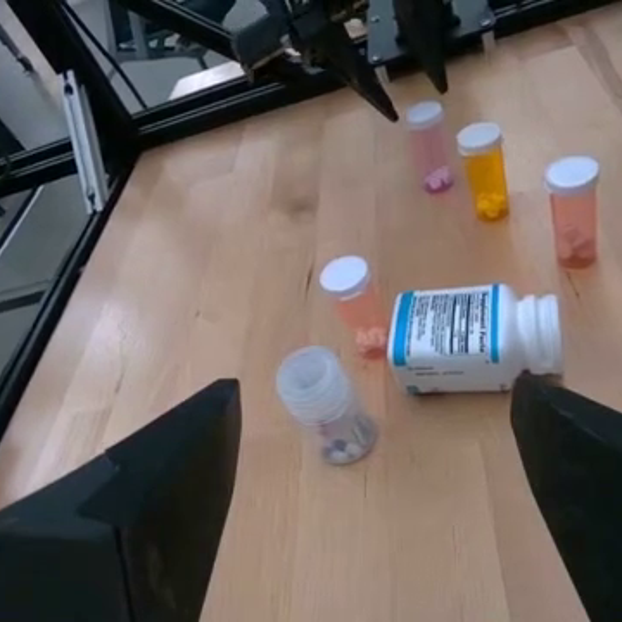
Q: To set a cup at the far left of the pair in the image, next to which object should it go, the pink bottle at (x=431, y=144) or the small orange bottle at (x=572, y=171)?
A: The pink bottle
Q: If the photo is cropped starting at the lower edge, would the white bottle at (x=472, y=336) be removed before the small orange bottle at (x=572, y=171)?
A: Yes
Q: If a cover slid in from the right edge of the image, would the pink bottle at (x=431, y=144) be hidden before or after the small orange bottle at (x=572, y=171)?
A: After
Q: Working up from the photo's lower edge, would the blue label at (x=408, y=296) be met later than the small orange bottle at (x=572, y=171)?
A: No
